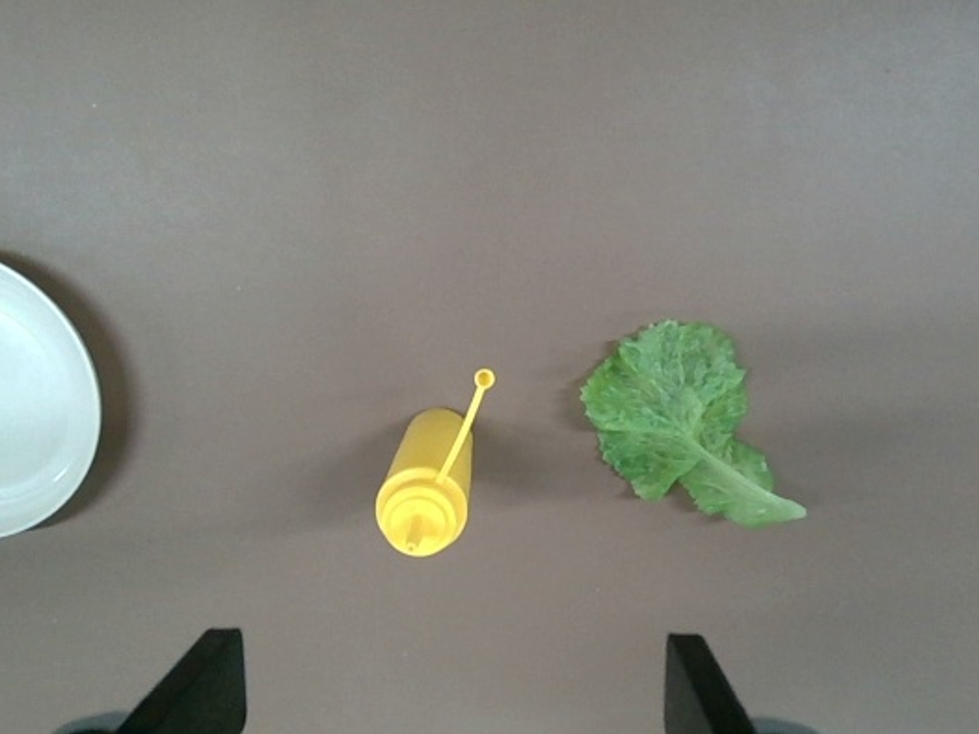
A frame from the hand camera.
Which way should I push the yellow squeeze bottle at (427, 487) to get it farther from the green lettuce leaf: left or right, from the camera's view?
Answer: left
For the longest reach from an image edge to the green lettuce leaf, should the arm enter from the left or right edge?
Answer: left
